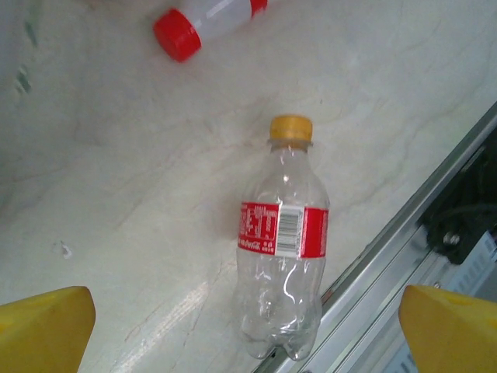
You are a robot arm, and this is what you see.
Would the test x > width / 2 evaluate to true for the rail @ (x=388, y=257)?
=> yes
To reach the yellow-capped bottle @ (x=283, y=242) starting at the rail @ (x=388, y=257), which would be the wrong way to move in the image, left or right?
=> right
